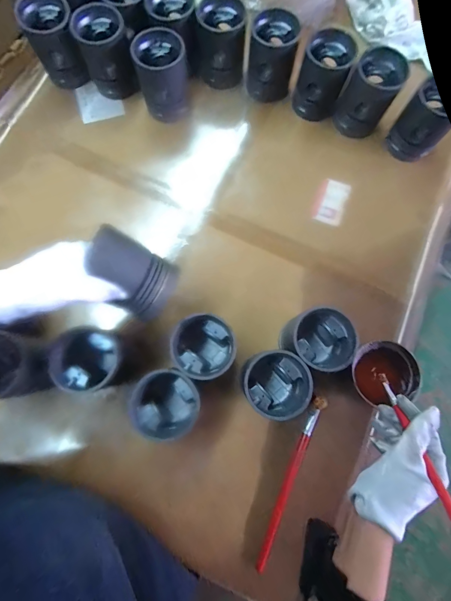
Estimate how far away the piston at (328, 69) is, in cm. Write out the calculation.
Opposite edges: (341, 29), (303, 119)
Actual span across the view ≈ 18.9 cm
Apparent span = √((341 - 303)² + (119 - 29)²) = 98 px
Focal length ≈ 290 px
Distance from the camera = focal length × actual span / apparent span = 290 × 18.9 / 98 = 55.9 cm
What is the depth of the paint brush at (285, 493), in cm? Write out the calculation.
Opposite edges: (321, 397), (256, 569)
Actual span across the view ≈ 29.3 cm
Apparent span = √((321 - 256)² + (569 - 397)²) = 184 px
Distance from the camera = focal length × actual span / apparent span = 290 × 29.3 / 184 = 46.2 cm
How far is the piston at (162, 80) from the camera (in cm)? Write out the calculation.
Opposite edges: (149, 28), (176, 120)
Actual span across the view ≈ 18.3 cm
Apparent span = √((176 - 149)² + (120 - 28)²) = 96 px
Distance from the camera = focal length × actual span / apparent span = 290 × 18.3 / 96 = 55.3 cm
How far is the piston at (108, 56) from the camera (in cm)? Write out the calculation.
Opposite edges: (86, 4), (127, 97)
Actual span across the view ≈ 19.9 cm
Apparent span = √((127 - 86)² + (97 - 4)²) = 102 px
Distance from the camera = focal length × actual span / apparent span = 290 × 19.9 / 102 = 56.6 cm
